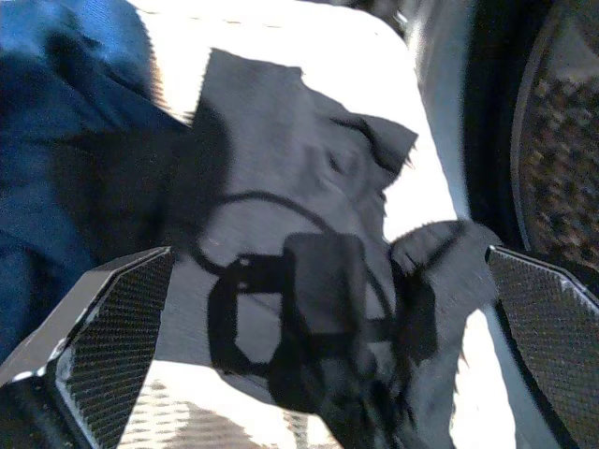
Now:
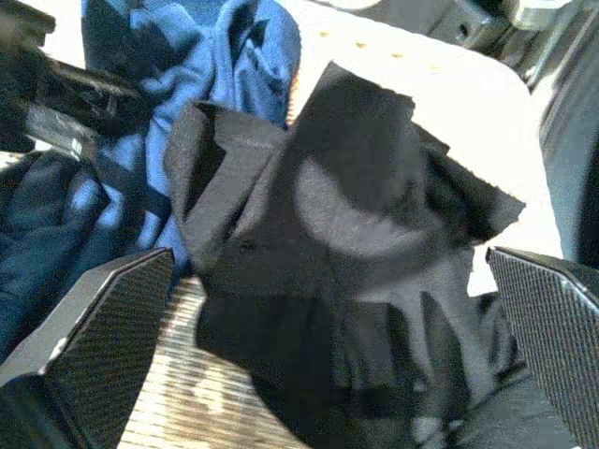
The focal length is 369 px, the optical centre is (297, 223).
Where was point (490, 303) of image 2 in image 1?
[402, 239]
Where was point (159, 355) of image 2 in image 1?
hidden
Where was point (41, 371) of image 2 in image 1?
on the gripper
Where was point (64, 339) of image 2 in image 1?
on the gripper
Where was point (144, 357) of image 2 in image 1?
on the gripper
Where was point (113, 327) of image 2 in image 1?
on the gripper
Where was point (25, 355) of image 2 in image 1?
on the gripper
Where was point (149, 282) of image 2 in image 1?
on the gripper
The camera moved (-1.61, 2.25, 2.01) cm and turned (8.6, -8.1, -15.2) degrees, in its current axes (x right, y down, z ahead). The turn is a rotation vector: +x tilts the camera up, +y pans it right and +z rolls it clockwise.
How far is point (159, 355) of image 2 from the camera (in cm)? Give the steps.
In image 1: hidden, so can't triangulate
Estimated depth ≈ 21.1 cm
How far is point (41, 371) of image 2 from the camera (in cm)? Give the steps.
In image 1: it moves with the camera, so can't triangulate
Estimated depth ≈ 5.6 cm
